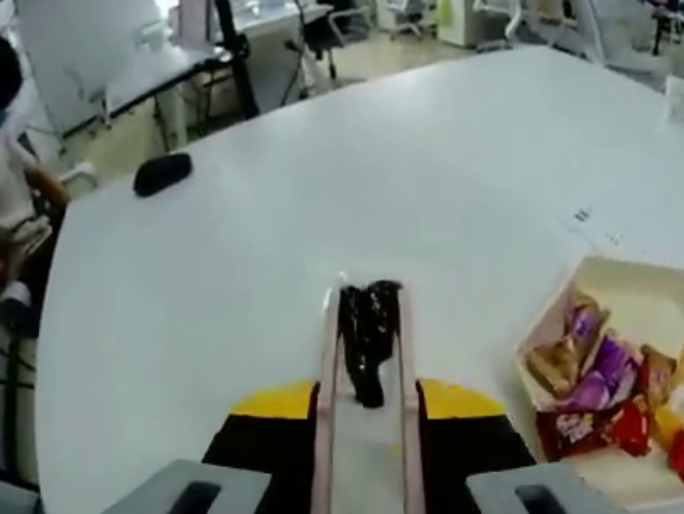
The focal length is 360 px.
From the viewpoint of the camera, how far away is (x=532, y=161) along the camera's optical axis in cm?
38.7

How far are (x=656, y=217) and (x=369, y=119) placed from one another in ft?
1.40

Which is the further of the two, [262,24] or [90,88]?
[90,88]

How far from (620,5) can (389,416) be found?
198.4 cm

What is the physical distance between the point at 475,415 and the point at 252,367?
210 millimetres

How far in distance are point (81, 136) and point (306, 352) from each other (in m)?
4.55

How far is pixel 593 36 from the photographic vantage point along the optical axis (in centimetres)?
114.5

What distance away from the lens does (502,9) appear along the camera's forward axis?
234.5 centimetres

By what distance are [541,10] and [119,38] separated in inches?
164.88

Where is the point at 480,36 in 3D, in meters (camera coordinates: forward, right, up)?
(3.002, 1.424, 2.272)

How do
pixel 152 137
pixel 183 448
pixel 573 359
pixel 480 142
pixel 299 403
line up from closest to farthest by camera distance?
pixel 299 403 < pixel 573 359 < pixel 183 448 < pixel 480 142 < pixel 152 137

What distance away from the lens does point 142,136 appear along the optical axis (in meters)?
2.72

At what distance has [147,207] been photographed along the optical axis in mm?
445

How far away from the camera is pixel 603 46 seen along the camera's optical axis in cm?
113.1

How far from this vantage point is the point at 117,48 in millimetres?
2997

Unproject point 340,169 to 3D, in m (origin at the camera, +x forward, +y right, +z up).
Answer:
(0.428, -0.003, 0.106)

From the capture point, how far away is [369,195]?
0.38 m

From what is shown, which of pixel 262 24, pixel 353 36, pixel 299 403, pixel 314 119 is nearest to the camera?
pixel 299 403

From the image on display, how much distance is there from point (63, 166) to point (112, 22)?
1.74m

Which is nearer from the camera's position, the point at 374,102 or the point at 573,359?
the point at 573,359

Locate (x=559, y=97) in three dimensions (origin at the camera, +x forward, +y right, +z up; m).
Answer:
(0.508, 0.390, 0.279)

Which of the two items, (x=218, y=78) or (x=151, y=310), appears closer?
(x=151, y=310)

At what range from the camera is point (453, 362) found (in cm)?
24.0
